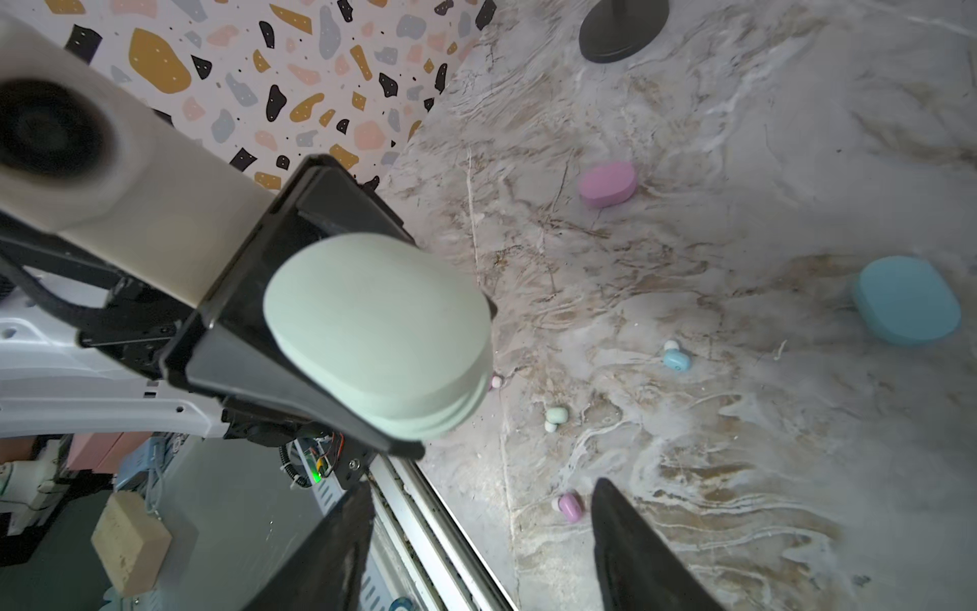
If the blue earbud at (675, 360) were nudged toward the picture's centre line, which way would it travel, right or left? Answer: left
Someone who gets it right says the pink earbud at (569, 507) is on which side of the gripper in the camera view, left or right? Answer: right
